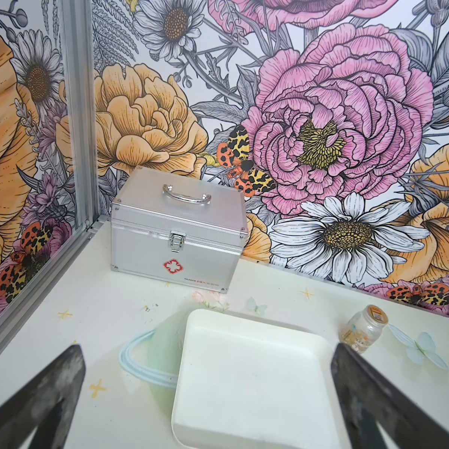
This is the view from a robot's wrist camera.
Is it true that the part of the silver case at pixel (152,217) is anywhere but the left half of the image?
Answer: no
Suppose the silver case at pixel (152,217) gets bumped leftward in the photo. Does that move it toward the centre?
Answer: no
